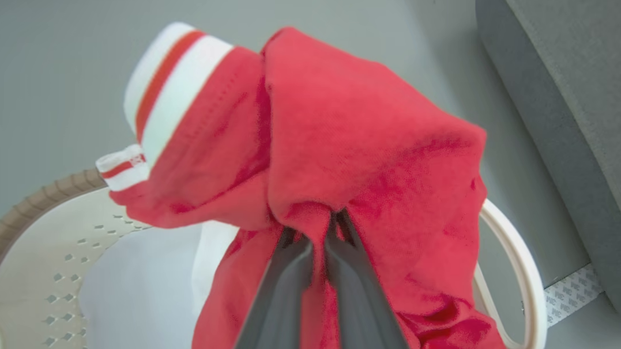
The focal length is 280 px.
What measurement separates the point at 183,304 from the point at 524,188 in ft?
1.430

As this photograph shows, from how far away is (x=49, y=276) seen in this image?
164 millimetres

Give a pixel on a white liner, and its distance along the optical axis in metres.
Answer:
[133, 285], 0.213 metres

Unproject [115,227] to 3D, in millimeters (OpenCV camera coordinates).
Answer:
(-139, 38, 196)

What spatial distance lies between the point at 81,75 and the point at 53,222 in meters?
0.257

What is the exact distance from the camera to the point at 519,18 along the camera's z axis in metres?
0.317

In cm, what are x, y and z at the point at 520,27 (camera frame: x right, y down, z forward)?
(24.5, -17.2, 31.9)

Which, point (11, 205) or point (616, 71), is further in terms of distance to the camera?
point (11, 205)

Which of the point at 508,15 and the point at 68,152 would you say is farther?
the point at 508,15

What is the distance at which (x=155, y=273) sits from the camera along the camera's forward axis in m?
0.221

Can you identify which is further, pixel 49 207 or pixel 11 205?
pixel 11 205

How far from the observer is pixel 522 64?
13.20 inches

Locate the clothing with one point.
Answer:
(358, 147)

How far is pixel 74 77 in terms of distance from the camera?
325 mm

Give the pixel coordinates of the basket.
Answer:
(29, 223)

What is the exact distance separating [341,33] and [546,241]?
15.76 inches

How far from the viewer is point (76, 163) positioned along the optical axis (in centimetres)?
29.5

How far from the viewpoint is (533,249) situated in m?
0.350

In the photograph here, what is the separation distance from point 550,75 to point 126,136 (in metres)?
0.476

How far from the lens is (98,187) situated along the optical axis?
158mm
